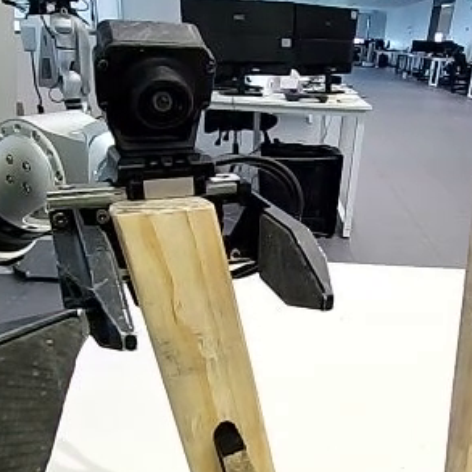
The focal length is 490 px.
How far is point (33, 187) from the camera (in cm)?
32.9
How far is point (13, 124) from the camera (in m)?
0.329
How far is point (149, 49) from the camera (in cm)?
19.6
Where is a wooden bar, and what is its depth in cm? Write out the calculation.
Location: (171, 244)
Endpoints: (176, 419), (256, 395)
Apparent span = sqrt((256 - 176)**2 + (419 - 395)**2) = 84 px
True span ~ 3.2 cm
Depth = focal length * true span / apparent span = 490 * 3.2 / 84 = 18.7 cm
